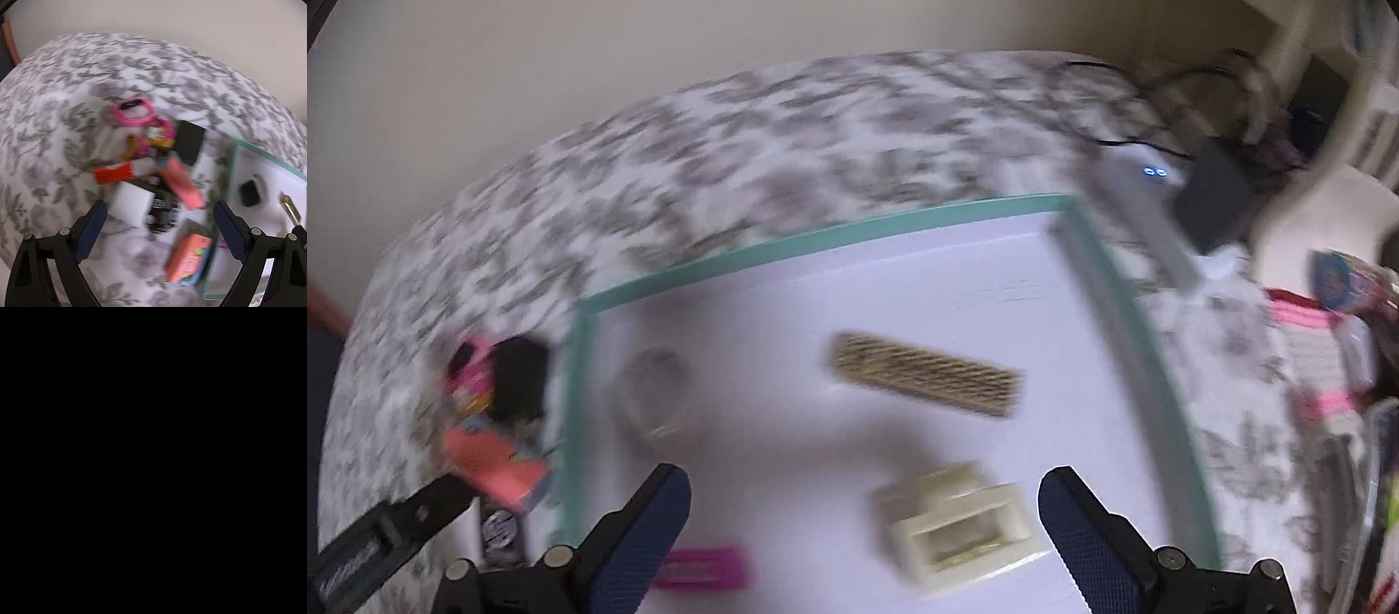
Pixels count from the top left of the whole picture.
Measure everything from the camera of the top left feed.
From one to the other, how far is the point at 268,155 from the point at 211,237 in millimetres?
164

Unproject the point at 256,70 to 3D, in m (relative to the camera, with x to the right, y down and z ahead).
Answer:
(0.304, -0.257, 0.302)

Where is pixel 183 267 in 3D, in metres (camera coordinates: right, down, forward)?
(0.034, 0.129, 0.125)

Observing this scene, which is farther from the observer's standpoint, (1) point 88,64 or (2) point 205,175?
(1) point 88,64

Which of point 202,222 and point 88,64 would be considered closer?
point 202,222

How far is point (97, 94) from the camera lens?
0.774ft

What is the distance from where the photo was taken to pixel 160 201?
0.484ft

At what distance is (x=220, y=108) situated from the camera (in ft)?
0.820

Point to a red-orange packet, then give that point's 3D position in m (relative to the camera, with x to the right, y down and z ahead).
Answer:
(112,173), at (-0.046, 0.023, 0.160)

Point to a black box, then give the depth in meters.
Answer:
(189, 141), 0.184 meters

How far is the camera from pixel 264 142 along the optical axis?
23.0 cm

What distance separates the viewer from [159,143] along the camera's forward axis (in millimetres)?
179

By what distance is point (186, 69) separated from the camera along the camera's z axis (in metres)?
0.293

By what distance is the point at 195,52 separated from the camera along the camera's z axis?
1.113 ft

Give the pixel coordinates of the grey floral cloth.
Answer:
[41, 118]

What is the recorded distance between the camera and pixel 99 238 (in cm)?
14.9

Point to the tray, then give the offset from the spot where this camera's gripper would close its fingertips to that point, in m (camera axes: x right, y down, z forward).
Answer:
(275,160), offset (0.212, -0.034, 0.063)

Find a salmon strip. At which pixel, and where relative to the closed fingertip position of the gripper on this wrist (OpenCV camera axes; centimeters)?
(181, 185), offset (2.3, -1.0, 1.4)

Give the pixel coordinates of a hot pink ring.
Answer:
(134, 112)

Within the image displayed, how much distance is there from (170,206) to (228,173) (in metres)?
0.103

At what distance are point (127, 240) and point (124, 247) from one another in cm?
1.0

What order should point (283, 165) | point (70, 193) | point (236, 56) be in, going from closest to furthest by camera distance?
point (70, 193), point (283, 165), point (236, 56)

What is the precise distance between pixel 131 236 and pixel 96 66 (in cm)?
34.5
